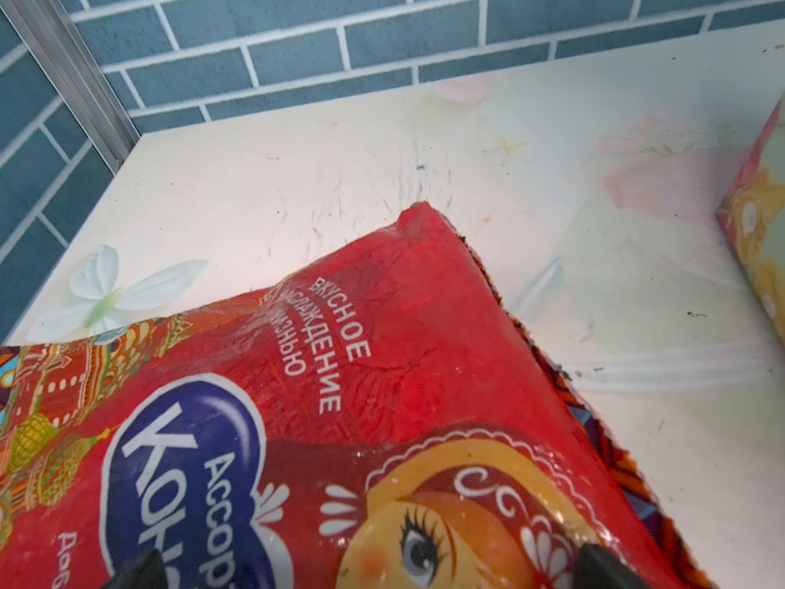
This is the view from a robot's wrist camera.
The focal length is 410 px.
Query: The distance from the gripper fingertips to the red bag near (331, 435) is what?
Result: Roughly 2.7 cm.
